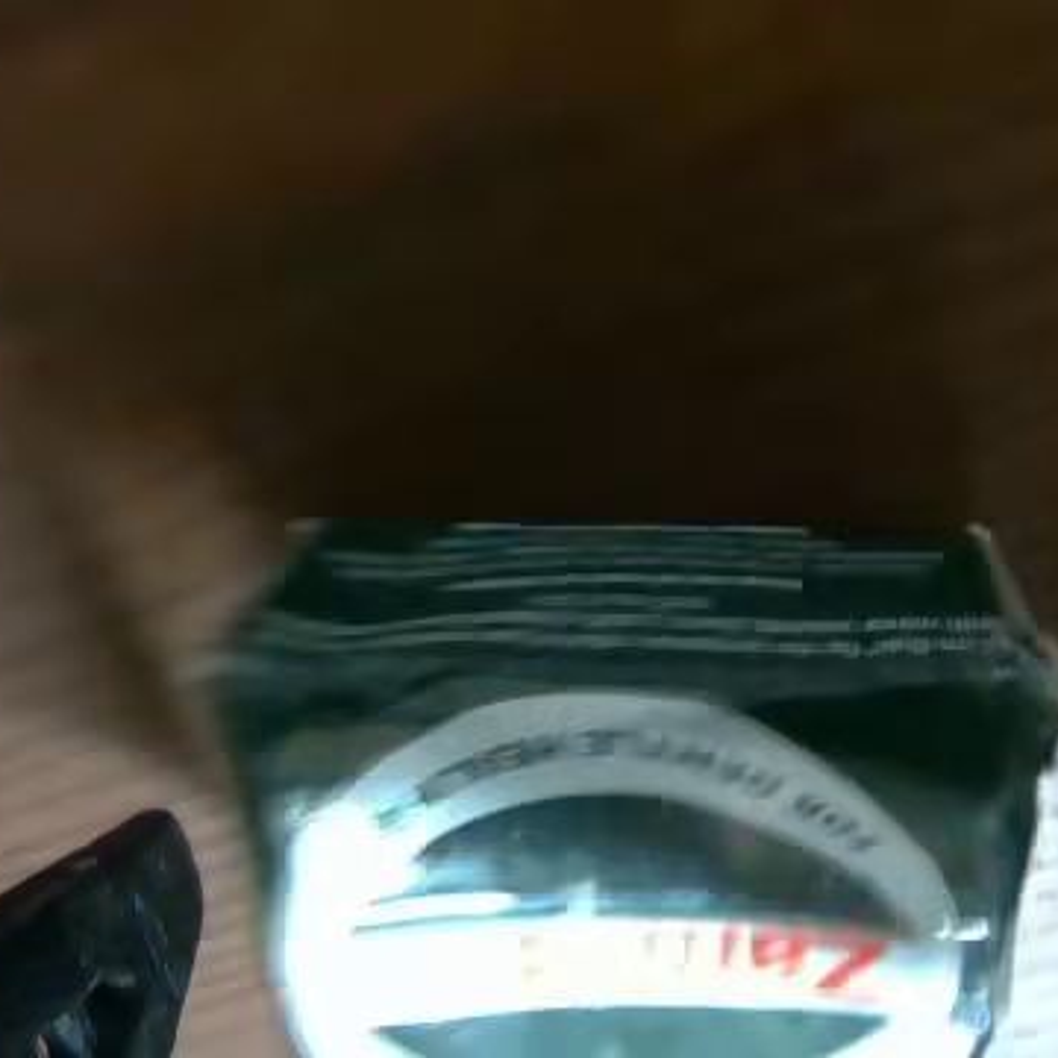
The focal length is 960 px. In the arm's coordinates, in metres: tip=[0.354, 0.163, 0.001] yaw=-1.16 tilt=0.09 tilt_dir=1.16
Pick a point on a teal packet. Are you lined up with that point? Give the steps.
Teal packet: at (639, 753)
Where the gripper would land: (650, 875)
Error right in the image ≈ 0.000 m
Error up in the image ≈ 0.026 m
Image right, in the arm's axes = (cos(yaw), sin(yaw)) = (cos(-1.16), sin(-1.16)) = (0.399, -0.917)
Image up, in the arm's axes = (-sin(yaw), cos(yaw)) = (0.917, 0.399)
Move = error right · image right + error up · image up = 0.000 · (0.399, -0.917) + 0.026 · (0.917, 0.399) = (0.024, 0.010) m
Target = tip + move = (0.354, 0.163) + (0.024, 0.010) = (0.378, 0.173) m
Distance to move = √(0.024² + 0.010²) = 0.026 m
Lined up (within 0.02 m)? 0.026 ≥ 0.02, so no
